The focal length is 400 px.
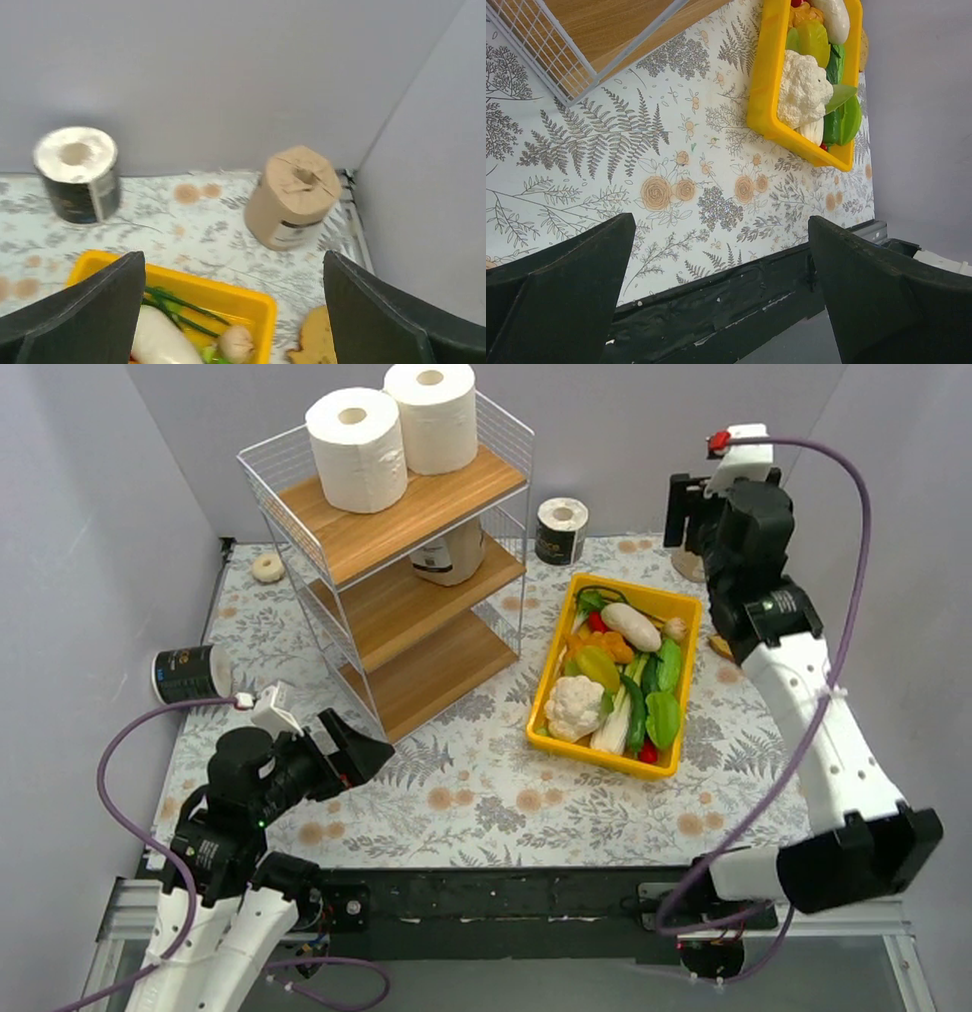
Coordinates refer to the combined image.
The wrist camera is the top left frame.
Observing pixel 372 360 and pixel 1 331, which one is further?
pixel 372 360

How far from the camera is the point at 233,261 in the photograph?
0.561m

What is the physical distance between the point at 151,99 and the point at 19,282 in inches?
11.61

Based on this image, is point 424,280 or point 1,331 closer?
point 1,331

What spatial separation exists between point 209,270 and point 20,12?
0.378 meters

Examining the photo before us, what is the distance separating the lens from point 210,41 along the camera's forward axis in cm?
48.2

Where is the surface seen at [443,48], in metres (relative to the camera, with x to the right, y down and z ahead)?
(0.248, -0.164, 0.501)

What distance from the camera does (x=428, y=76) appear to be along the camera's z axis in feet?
1.733

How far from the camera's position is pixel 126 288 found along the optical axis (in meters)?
0.121

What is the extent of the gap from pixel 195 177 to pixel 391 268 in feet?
1.094

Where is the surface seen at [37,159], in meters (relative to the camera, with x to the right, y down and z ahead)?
(-0.258, -0.028, 0.492)

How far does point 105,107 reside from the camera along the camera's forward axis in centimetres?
54.0

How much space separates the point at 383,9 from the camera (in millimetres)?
473

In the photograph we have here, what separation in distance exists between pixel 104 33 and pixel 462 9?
0.414 meters

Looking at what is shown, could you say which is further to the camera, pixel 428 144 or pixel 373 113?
pixel 373 113

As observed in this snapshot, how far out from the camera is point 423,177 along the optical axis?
52.8 cm

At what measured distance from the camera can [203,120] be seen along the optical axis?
580mm

